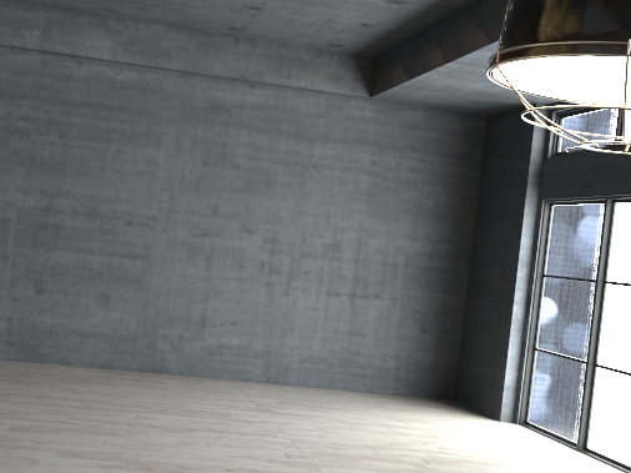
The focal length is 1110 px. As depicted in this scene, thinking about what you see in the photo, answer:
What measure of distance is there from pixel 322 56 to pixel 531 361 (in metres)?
4.64

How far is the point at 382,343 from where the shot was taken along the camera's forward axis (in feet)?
47.7

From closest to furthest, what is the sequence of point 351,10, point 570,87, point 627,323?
point 570,87, point 627,323, point 351,10

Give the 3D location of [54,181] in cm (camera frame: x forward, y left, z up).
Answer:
(1367, 324, 68)

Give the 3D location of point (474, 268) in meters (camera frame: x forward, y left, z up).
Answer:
(14.62, -2.10, -0.43)

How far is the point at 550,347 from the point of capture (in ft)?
41.6

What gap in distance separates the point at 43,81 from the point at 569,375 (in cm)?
719

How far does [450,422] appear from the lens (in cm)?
1261

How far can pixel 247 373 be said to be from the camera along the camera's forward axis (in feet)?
46.5

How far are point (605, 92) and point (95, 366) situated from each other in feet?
38.8

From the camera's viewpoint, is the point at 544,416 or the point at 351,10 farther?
the point at 544,416

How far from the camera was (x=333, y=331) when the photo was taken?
14.4m

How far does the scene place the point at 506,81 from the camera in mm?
2317

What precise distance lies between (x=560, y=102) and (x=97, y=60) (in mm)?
5656

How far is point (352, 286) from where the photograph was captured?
14.5 m

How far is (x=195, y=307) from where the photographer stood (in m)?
14.0

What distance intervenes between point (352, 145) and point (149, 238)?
290 centimetres

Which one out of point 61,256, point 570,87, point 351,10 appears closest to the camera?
point 570,87

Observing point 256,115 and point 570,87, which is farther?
point 256,115

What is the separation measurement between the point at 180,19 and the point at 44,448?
6.38 meters

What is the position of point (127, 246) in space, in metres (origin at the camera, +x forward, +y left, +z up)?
(13.86, 2.36, -0.13)

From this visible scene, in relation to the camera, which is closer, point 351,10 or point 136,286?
point 351,10

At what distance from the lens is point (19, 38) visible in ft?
44.0
